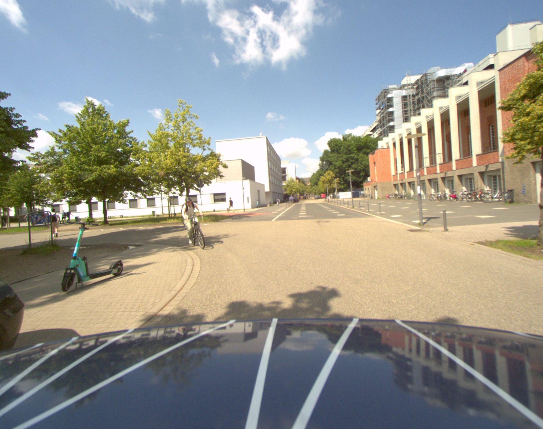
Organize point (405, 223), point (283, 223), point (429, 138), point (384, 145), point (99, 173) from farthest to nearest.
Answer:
point (384, 145), point (429, 138), point (99, 173), point (283, 223), point (405, 223)

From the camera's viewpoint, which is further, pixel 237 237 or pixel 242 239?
pixel 237 237

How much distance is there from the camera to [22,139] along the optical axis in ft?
29.2

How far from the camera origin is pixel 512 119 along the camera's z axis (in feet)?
18.1

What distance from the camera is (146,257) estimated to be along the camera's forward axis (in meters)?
7.73

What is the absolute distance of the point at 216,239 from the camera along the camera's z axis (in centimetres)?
1018

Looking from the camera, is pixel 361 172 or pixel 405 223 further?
pixel 361 172

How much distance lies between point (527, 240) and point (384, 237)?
362 cm

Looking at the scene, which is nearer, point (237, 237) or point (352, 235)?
point (352, 235)

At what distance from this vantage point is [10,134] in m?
8.05

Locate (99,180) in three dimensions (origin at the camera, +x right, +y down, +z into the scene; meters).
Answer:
(-12.17, -2.42, 17.10)

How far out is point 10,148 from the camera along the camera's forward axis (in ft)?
24.1

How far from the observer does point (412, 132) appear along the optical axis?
32250mm

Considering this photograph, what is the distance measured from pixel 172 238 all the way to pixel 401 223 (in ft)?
35.9

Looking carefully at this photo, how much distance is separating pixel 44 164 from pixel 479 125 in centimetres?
3775

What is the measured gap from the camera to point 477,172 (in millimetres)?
20895

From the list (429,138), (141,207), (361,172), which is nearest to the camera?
(429,138)

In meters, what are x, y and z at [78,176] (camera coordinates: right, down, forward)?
(-13.35, -2.66, 16.69)

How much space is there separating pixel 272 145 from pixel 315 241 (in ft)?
192

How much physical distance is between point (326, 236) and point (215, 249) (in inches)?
163

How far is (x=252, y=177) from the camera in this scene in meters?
45.9

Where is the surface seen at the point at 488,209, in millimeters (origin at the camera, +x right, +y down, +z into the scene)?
(12288, -287, 13315)

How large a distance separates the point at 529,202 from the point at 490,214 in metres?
5.36
